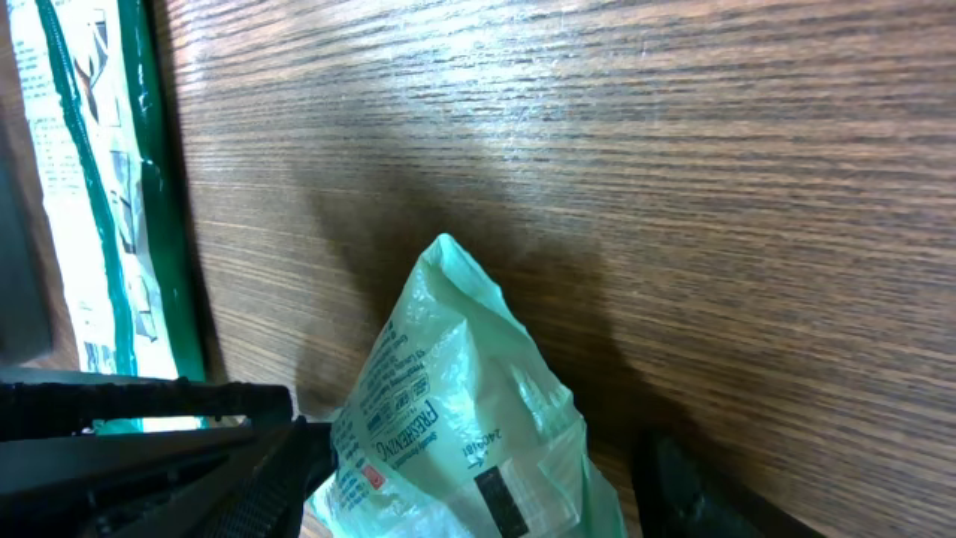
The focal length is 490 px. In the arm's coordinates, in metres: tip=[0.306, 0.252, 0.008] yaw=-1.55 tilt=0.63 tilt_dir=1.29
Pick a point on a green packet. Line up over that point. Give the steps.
Green packet: pixel (459, 440)
Going straight down, the gripper lands at: (472, 445)
Gap right in the image ≈ 0.004 m
Gap up in the image ≈ 0.009 m
Image right, in the arm's axes = (cos(yaw), sin(yaw)) = (cos(-1.55), sin(-1.55)) = (0.021, -1.000)
Image up, in the arm's axes = (-sin(yaw), cos(yaw)) = (1.000, 0.021)
Move = gap right × image right + gap up × image up = 0.004 × (0.021, -1.000) + 0.009 × (1.000, 0.021) = (0.009, -0.004) m
Target = tip + move = (0.306, 0.252) + (0.009, -0.004) = (0.315, 0.248) m
Distance to move = √(0.009² + (-0.004)²) = 0.010 m
Lined up before moving (within 0.02 m)? 0.010 < 0.02, so yes
